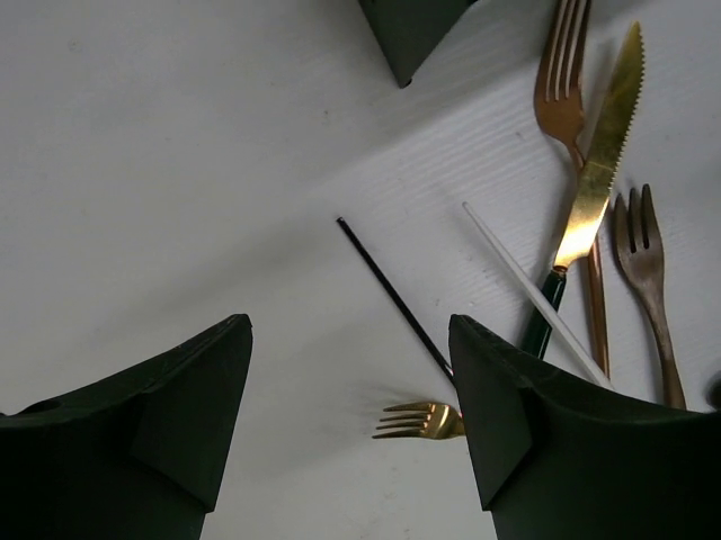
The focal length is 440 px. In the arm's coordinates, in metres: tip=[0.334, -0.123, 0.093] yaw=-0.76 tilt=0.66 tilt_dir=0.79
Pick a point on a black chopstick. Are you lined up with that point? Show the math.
Black chopstick: pixel (344, 225)
Spot straight below the gripper: (350, 271)
Error right in the image ≈ -0.002 m
Error up in the image ≈ 0.024 m
Image right, in the arm's axes = (cos(yaw), sin(yaw)) = (cos(-0.76), sin(-0.76)) = (0.725, -0.689)
Image up, in the arm's axes = (-sin(yaw), cos(yaw)) = (0.689, 0.725)
Move = error right × image right + error up × image up = -0.002 × (0.725, -0.689) + 0.024 × (0.689, 0.725) = (0.015, 0.019) m
Target = tip + move = (0.334, -0.123) + (0.015, 0.019) = (0.349, -0.104) m
Distance to move = √(0.015² + 0.019²) = 0.024 m
Lined up (within 0.02 m)? 0.024 ≥ 0.02, so no
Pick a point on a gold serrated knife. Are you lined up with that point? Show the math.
Gold serrated knife: pixel (597, 179)
Spot straight below the gripper: (350, 271)
Error right in the image ≈ 0.118 m
Error up in the image ≈ 0.046 m
Image right, in the arm's axes = (cos(yaw), sin(yaw)) = (cos(-0.76), sin(-0.76)) = (0.725, -0.689)
Image up, in the arm's axes = (-sin(yaw), cos(yaw)) = (0.689, 0.725)
Move = error right × image right + error up × image up = 0.118 × (0.725, -0.689) + 0.046 × (0.689, 0.725) = (0.117, -0.048) m
Target = tip + move = (0.334, -0.123) + (0.117, -0.048) = (0.451, -0.171) m
Distance to move = √(0.117² + (-0.048)²) = 0.126 m
Lined up (within 0.02 m)? 0.126 ≥ 0.02, so no
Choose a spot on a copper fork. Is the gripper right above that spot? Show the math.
Copper fork: pixel (557, 95)
Spot straight below the gripper: (350, 271)
Error right in the image ≈ 0.097 m
Error up in the image ≈ 0.084 m
Image right, in the arm's axes = (cos(yaw), sin(yaw)) = (cos(-0.76), sin(-0.76)) = (0.725, -0.689)
Image up, in the arm's axes = (-sin(yaw), cos(yaw)) = (0.689, 0.725)
Move = error right × image right + error up × image up = 0.097 × (0.725, -0.689) + 0.084 × (0.689, 0.725) = (0.128, -0.006) m
Target = tip + move = (0.334, -0.123) + (0.128, -0.006) = (0.462, -0.129) m
Distance to move = √(0.128² + (-0.006)²) = 0.128 m
Lined up (within 0.02 m)? 0.128 ≥ 0.02, so no
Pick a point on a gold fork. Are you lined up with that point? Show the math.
Gold fork: pixel (436, 421)
Spot straight below the gripper: (350, 271)
Error right in the image ≈ 0.047 m
Error up in the image ≈ -0.089 m
Image right, in the arm's axes = (cos(yaw), sin(yaw)) = (cos(-0.76), sin(-0.76)) = (0.725, -0.689)
Image up, in the arm's axes = (-sin(yaw), cos(yaw)) = (0.689, 0.725)
Move = error right × image right + error up × image up = 0.047 × (0.725, -0.689) + (-0.089) × (0.689, 0.725) = (-0.027, -0.097) m
Target = tip + move = (0.334, -0.123) + (-0.027, -0.097) = (0.307, -0.220) m
Distance to move = √((-0.027)² + (-0.097)²) = 0.101 m
Lined up (within 0.02 m)? 0.101 ≥ 0.02, so no
